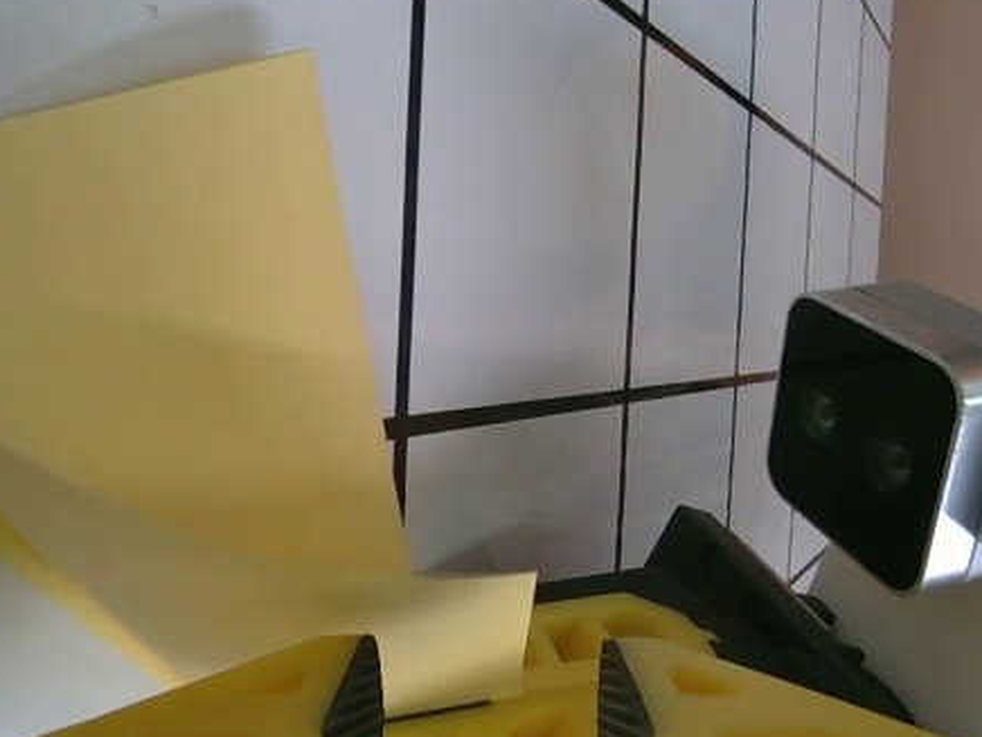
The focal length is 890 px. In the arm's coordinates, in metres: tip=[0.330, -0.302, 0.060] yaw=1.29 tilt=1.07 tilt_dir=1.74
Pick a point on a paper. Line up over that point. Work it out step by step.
Paper: at (93, 300)
Going straight down, the gripper lands at: (174, 593)
Offset right in the picture ≈ -0.010 m
Offset up in the picture ≈ 0.040 m
Picture right, in the arm's axes = (cos(yaw), sin(yaw)) = (cos(1.29), sin(1.29)) = (0.277, 0.961)
Picture up, in the arm's axes = (-sin(yaw), cos(yaw)) = (-0.961, 0.277)
Move = offset right × picture right + offset up × picture up = -0.010 × (0.277, 0.961) + 0.040 × (-0.961, 0.277) = (-0.041, 0.001) m
New position = tip + move = (0.330, -0.302) + (-0.041, 0.001) = (0.289, -0.301) m
Length of the move = √((-0.041)² + 0.001²) = 0.041 m
Lined up already (within 0.02 m)? 0.041 ≥ 0.02, so no
